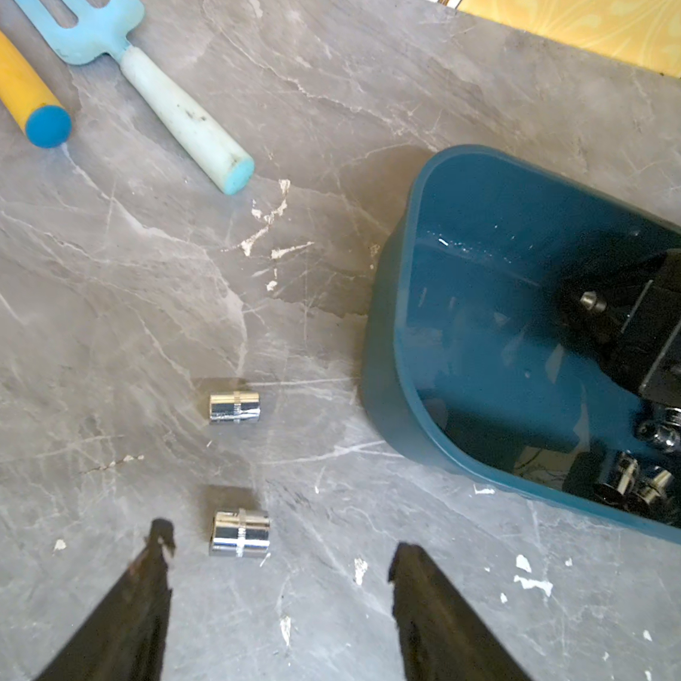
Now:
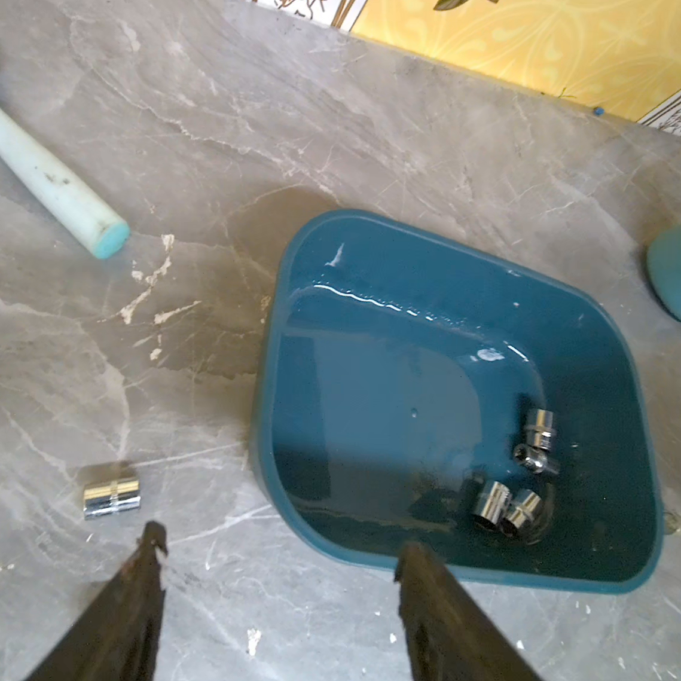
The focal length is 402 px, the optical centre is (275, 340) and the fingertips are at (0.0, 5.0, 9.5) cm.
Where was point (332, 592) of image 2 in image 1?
[440, 538]
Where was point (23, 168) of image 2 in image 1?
[166, 107]
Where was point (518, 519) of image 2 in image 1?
[648, 496]
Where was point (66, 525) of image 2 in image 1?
[189, 429]
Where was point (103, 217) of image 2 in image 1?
[235, 151]
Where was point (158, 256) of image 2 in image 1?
[275, 198]
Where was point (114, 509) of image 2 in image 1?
[236, 417]
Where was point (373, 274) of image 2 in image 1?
[485, 224]
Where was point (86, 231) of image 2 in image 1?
[218, 164]
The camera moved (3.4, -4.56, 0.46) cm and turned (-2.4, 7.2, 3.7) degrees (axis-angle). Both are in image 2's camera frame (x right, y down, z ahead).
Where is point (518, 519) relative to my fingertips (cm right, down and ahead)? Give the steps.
In image 1: (648, 496)
Lens distortion: small
Without the rotation = (648, 496) rotated by (2.4, -7.2, -3.7) degrees = (567, 443)
Parallax in y = 443 - 519 = -76 px
Pixels from centre = 443 - 340 = 103 px
Depth = (focal length * move down - pixels from centre * move ahead) / parallax = (402 * (-4.56) - 103 * 0.46) / (-76) = (-1833.12 - 47.38) / (-76) = -1880.5 / (-76) = 24.7 cm
Right of the camera ~ 14.9 cm
Down from the camera ~ 10.4 cm
Offset = (right, down, depth) - fingertips = (14.9, 10.4, 24.7) - (0.0, 5.0, 9.5) = (14.9, 5.4, 15.2) cm
Would closing now pinch that exact spot? no
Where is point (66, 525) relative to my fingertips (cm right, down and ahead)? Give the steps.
In image 1: (189, 429)
Lens distortion: small
Without the rotation = (189, 429) rotated by (2.4, -7.2, -3.7) degrees = (141, 421)
Parallax in y = 421 - 525 = -104 px
Pixels from centre = 421 - 340 = 81 px
Depth = (focal length * move down - pixels from centre * move ahead) / parallax = (402 * (-4.56) - 81 * 0.46) / (-104) = (-1833.12 - 37.26) / (-104) = -1870.38 / (-104) = 18.0 cm
Right of the camera ~ -9.4 cm
Down from the camera ~ 7.8 cm
Offset = (right, down, depth) - fingertips = (-9.4, 7.8, 18.0) - (0.0, 5.0, 9.5) = (-9.4, 2.8, 8.5) cm
Would closing now pinch that exact spot? no
